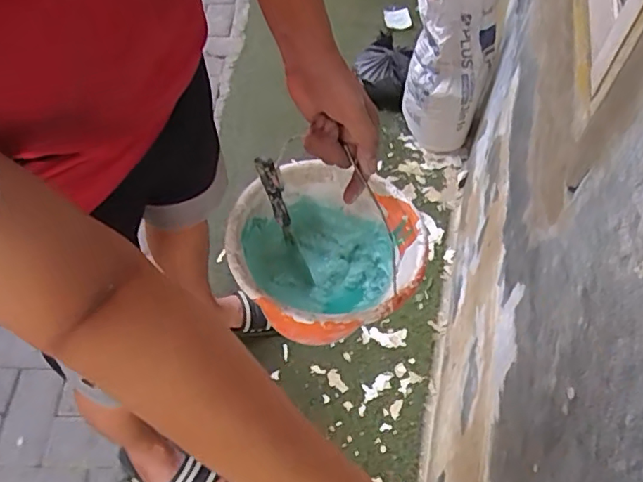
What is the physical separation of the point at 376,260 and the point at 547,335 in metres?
0.26

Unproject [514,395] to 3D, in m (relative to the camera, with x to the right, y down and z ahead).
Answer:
(0.243, 0.194, 0.692)

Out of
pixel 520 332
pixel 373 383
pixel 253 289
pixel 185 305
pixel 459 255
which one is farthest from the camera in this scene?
pixel 459 255

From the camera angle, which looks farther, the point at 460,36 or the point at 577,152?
the point at 460,36

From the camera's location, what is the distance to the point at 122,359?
1.153ft

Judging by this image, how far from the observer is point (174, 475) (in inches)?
42.43

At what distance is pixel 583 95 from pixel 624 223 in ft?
0.93

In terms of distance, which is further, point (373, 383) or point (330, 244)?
point (373, 383)

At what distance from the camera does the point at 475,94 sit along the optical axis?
5.289ft

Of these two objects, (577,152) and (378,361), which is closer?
(577,152)

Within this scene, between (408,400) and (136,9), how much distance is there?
1055 mm

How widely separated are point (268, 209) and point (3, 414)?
0.90m

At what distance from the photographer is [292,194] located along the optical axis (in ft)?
2.52

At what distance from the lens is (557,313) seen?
59.7cm

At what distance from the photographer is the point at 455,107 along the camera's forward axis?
5.209 ft

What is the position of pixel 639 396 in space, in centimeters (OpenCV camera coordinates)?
(22.5, 11.0, 39.0)

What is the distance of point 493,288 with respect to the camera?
95.0 cm

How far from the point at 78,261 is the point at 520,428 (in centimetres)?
51.4

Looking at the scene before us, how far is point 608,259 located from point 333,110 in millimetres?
285

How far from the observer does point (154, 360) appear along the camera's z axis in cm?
35.7

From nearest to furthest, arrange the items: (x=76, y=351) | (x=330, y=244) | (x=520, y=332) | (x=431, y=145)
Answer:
(x=76, y=351)
(x=520, y=332)
(x=330, y=244)
(x=431, y=145)

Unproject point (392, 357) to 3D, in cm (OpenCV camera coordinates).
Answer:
(16.8, 27.6, 129.9)

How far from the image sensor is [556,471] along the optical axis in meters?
0.50
